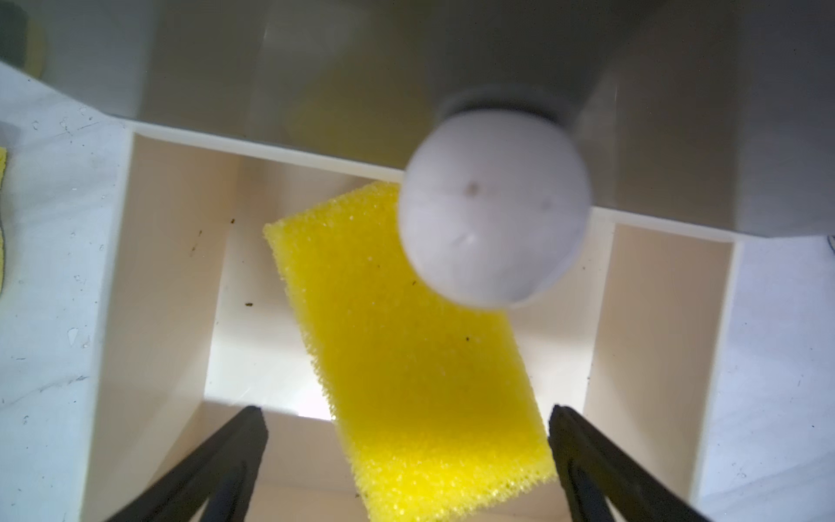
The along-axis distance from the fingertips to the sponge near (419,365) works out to 1.1 centimetres.
